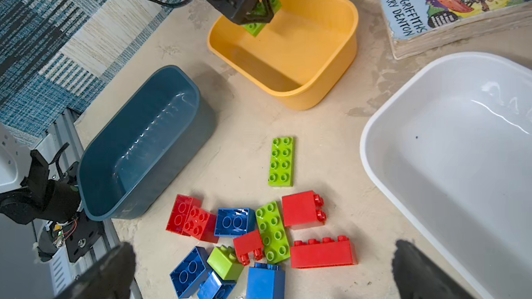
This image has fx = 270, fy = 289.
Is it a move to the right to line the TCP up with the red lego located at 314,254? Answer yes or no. Yes
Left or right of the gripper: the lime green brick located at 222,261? Left
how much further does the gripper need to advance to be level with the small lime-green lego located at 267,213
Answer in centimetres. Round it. Around 19 centimetres
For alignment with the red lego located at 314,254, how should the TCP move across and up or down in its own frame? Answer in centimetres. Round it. Right: 5 centimetres and down: 16 centimetres
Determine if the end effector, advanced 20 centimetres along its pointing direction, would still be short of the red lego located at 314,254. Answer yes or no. No
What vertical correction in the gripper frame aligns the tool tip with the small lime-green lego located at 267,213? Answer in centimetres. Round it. Down: 17 centimetres
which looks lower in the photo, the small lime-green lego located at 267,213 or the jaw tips The jaw tips
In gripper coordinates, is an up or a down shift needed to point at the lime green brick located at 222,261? Down
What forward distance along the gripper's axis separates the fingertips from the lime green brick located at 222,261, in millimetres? Around 147 millimetres
